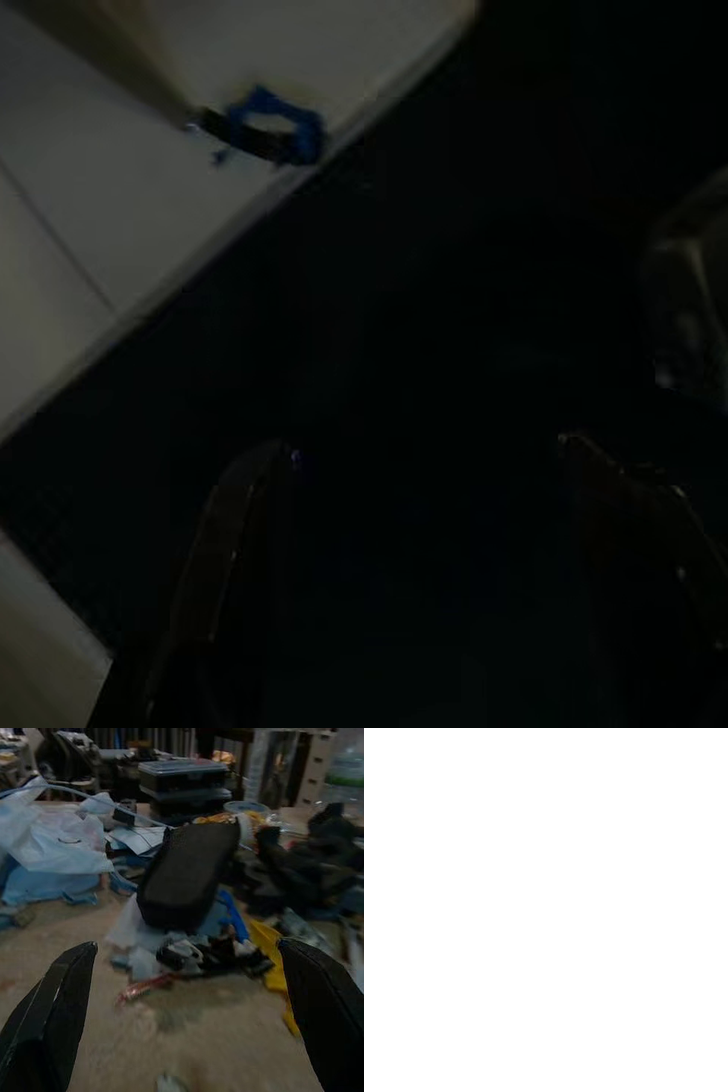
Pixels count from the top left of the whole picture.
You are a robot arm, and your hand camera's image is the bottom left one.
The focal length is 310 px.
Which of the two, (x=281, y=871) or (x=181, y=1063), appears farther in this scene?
(x=281, y=871)

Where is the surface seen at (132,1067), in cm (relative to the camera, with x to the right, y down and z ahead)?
(-3.0, 9.5, 18.5)

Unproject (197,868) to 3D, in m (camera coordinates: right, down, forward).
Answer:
(0.015, -0.042, 0.314)

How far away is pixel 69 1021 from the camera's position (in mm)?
79

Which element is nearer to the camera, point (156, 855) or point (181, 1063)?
point (181, 1063)

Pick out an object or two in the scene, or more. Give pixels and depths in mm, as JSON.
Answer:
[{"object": "red-and-white wrapper", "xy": [137, 990], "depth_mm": 232}, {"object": "black pouch", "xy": [186, 873], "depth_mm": 306}]

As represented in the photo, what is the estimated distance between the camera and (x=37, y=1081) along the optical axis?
6.6 centimetres

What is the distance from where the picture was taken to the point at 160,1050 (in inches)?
7.75

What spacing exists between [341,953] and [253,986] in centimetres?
9.5

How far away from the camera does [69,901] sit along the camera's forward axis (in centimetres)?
33.0

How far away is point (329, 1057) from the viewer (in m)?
0.078

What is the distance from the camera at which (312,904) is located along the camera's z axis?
0.317m

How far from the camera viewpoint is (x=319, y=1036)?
83 mm

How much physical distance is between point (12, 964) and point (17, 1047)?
211mm

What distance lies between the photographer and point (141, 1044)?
7.85 inches

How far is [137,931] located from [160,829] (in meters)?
0.233

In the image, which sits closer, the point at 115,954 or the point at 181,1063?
the point at 181,1063
